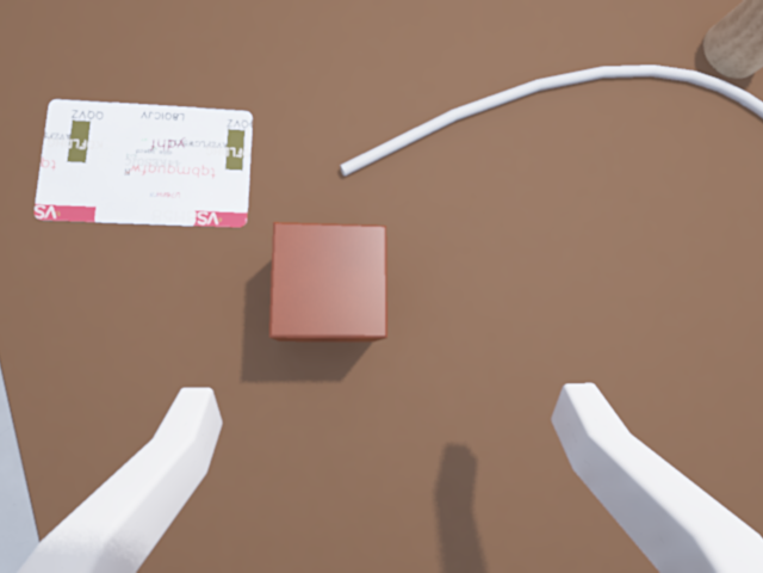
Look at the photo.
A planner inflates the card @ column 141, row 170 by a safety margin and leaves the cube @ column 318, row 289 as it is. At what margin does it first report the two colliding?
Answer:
0.019 m
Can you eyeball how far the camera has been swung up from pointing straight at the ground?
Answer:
12 deg
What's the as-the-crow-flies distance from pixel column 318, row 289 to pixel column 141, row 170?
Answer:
0.103 m
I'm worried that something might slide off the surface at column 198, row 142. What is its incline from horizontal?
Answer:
0 deg
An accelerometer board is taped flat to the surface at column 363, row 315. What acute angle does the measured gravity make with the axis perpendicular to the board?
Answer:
0 deg
